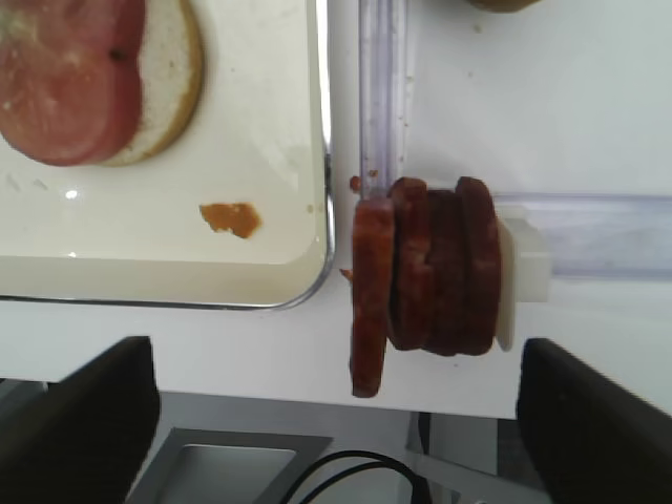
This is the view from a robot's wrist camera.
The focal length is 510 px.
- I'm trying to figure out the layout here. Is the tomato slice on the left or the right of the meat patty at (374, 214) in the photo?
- left
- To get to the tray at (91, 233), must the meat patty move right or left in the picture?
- left
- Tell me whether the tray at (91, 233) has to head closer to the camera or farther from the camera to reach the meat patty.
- closer
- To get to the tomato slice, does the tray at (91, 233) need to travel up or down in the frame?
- up
